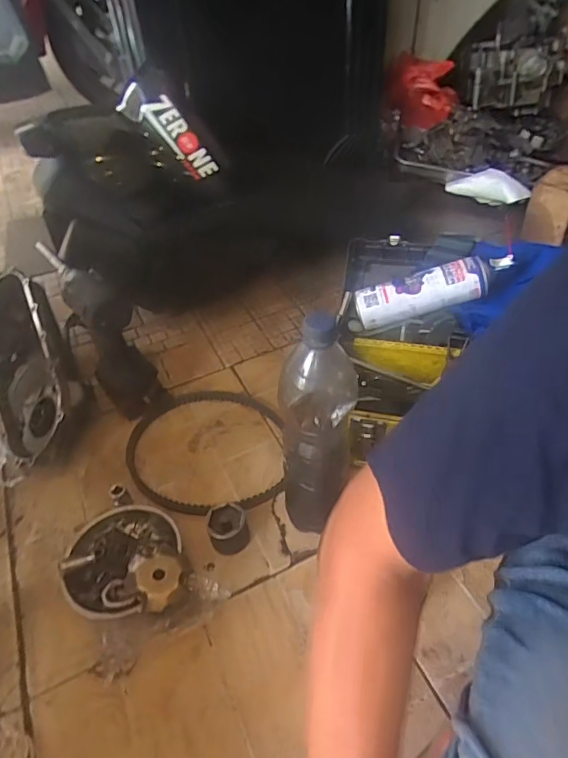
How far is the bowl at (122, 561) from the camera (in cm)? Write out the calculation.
Endpoints: (59, 564), (186, 563)
Actual size ≈ 16.3 cm
Apparent size = √((186 − 59)² + (564 − 563)²) = 127 px
Focal length ≈ 500 px
Distance from the camera = focal length × actual size / apparent size = 500 × 16.3 / 127 = 64.2 cm
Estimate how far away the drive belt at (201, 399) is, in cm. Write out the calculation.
Endpoints: (131, 478), (283, 478)
Actual size ≈ 24.3 cm
Apparent size = 283 − 131 = 152 px
Distance from the camera = focal length × actual size / apparent size = 500 × 24.3 / 152 = 79.9 cm
